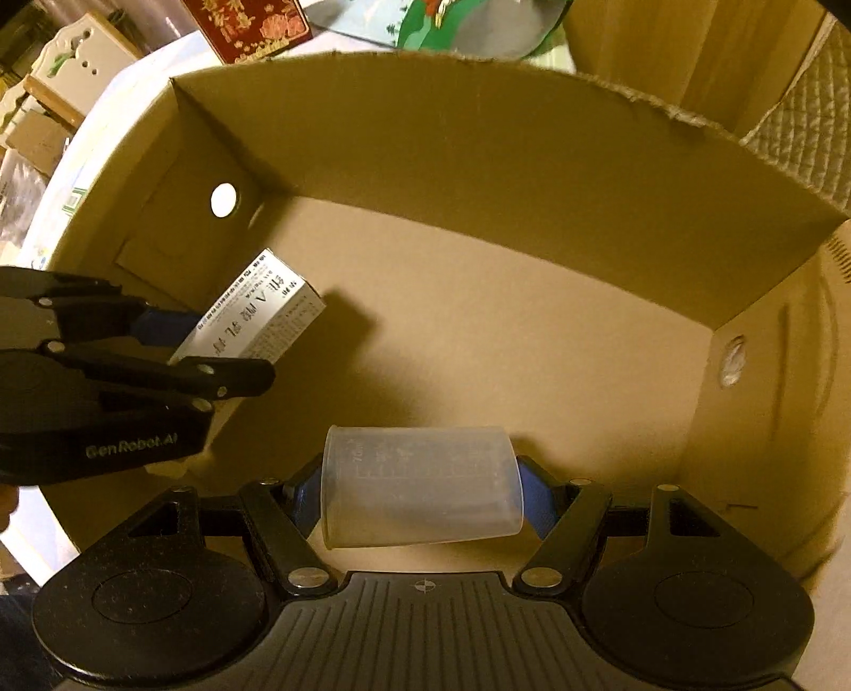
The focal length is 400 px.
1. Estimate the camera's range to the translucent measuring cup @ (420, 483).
That's 11.7 cm.
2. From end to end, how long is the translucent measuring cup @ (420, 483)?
6.2 cm.
